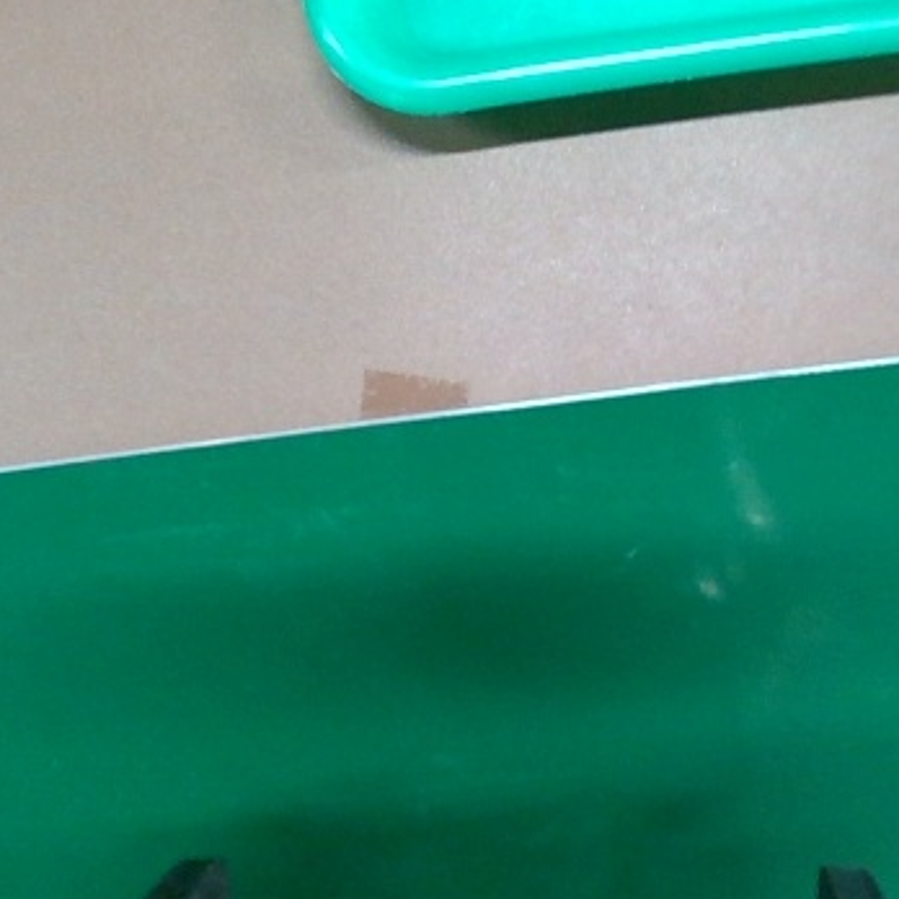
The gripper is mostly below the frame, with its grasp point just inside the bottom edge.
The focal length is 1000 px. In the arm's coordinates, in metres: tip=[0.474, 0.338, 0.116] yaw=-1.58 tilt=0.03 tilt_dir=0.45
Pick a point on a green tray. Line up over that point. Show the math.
Green tray: pixel (445, 6)
Where the gripper would land: (550, 783)
Gap right in the picture ≈ -0.028 m
Gap up in the picture ≈ 0.189 m
Picture right, in the arm's axes = (cos(yaw), sin(yaw)) = (cos(-1.58), sin(-1.58)) = (-0.009, -1.000)
Picture up, in the arm's axes = (-sin(yaw), cos(yaw)) = (1.000, -0.009)
Move = gap right * picture right + gap up * picture up = -0.028 * (-0.009, -1.000) + 0.189 * (1.000, -0.009) = (0.189, 0.026) m
Goal = tip + move = (0.474, 0.338) + (0.189, 0.026) = (0.663, 0.364) m
Length of the move = sqrt(0.189^2 + 0.026^2) = 0.191 m
Lined up before the move (within 0.02 m)? 0.191 >= 0.02, so no
